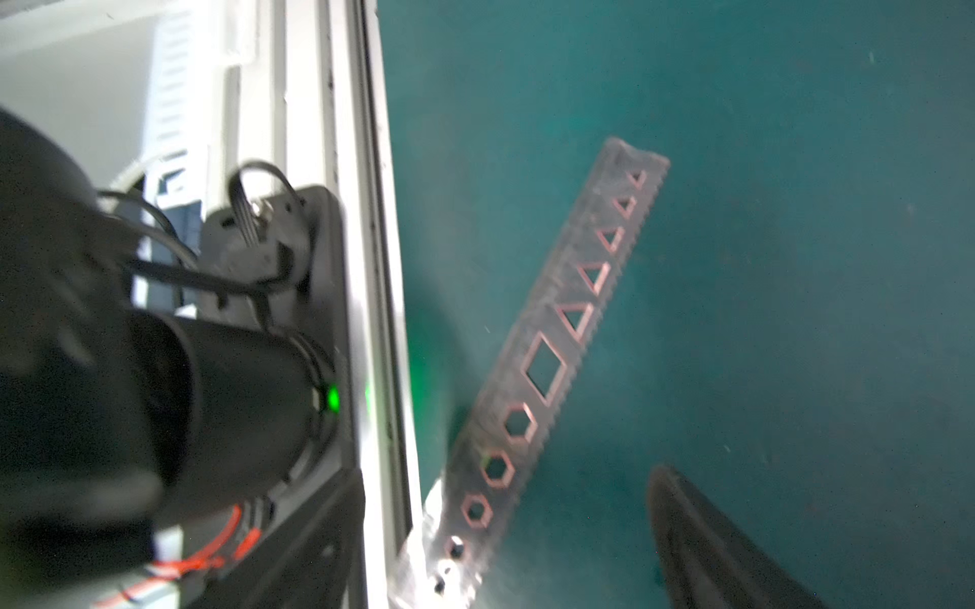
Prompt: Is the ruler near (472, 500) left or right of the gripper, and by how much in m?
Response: Left 0.014 metres

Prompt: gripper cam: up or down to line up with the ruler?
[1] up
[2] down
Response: [2]

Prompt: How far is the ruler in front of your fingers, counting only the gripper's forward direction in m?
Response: 0.033 metres

